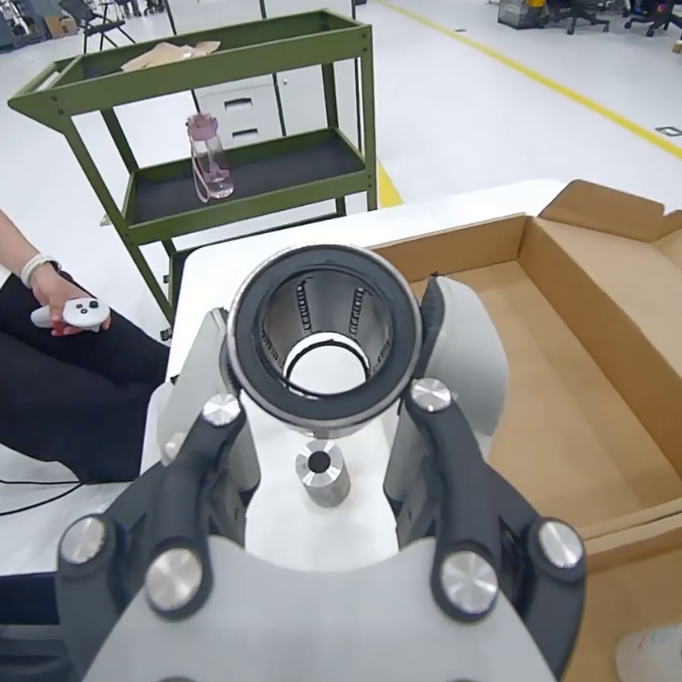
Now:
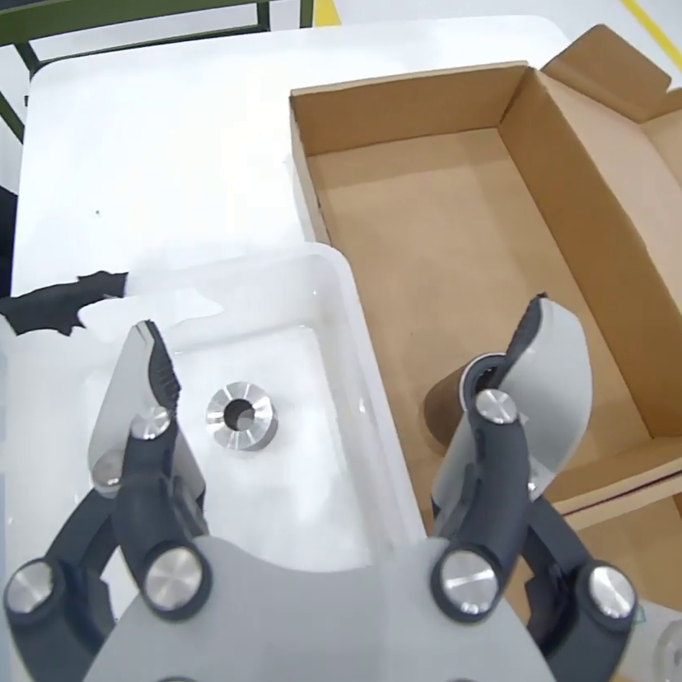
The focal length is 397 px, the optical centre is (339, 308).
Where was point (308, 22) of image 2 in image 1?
[374, 206]
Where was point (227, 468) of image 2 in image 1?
[309, 524]
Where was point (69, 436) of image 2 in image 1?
hidden
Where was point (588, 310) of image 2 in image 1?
[616, 392]
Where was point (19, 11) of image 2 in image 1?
[170, 219]
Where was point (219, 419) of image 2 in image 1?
[304, 469]
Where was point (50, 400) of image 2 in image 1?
hidden
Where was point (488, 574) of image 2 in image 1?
on the gripper
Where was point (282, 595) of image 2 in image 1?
on the gripper
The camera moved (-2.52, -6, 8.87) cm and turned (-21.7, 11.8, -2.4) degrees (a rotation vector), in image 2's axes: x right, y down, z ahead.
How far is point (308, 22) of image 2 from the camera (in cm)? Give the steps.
In image 1: (374, 206)
Lens distortion: too large to triangulate
Estimated depth ≈ 81.1 cm
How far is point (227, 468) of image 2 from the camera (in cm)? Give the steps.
In image 1: (309, 524)
Lens distortion: small
With the camera's turn undone = (309, 524) rotated by (21.7, -11.8, 2.4) degrees = (227, 357)
Shift in y = 357 − 468 = -111 px
Pixels from centre = 357 − 308 = 49 px
Depth = (focal length × move down − pixels from centre × move ahead) ÷ shift = (397 × (-6) − 49 × 8.87) ÷ (-111) = (-2382 − 434.63) ÷ (-111) = -2816.63 ÷ (-111) = 25.4 cm
